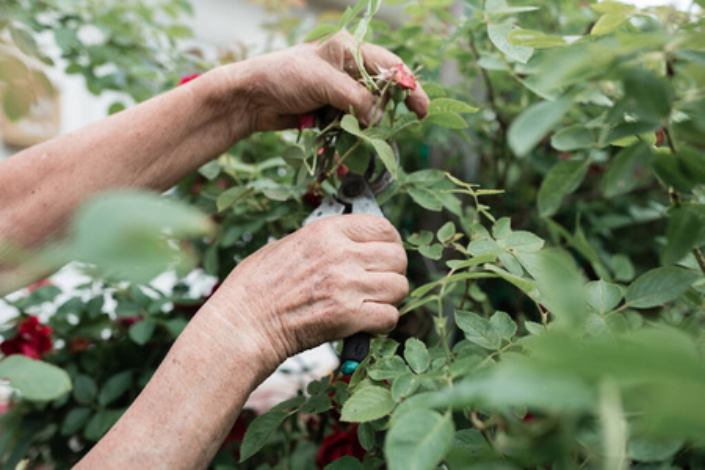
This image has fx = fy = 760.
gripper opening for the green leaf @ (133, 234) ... 3 cm
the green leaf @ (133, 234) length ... 5 cm
